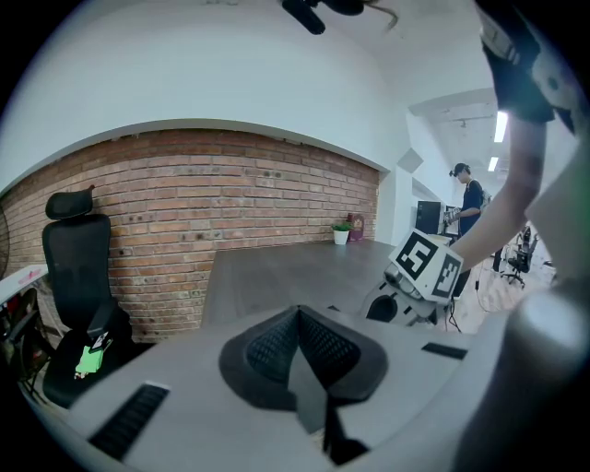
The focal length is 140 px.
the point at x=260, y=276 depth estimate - 0.481 m.
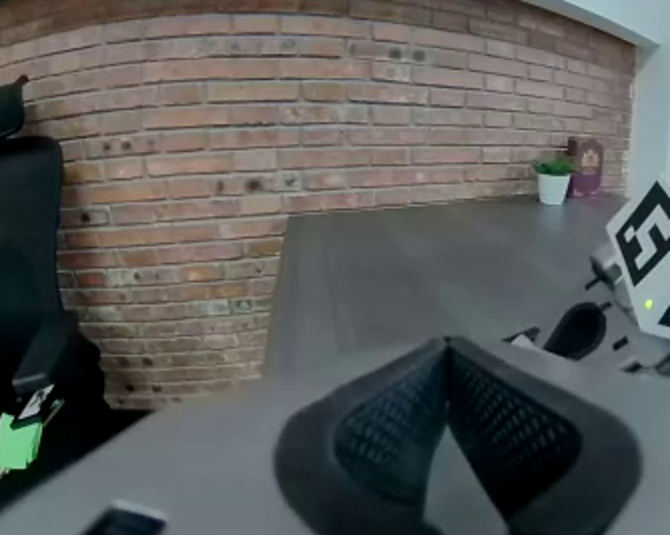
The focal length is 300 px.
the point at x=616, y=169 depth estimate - 0.874 m.
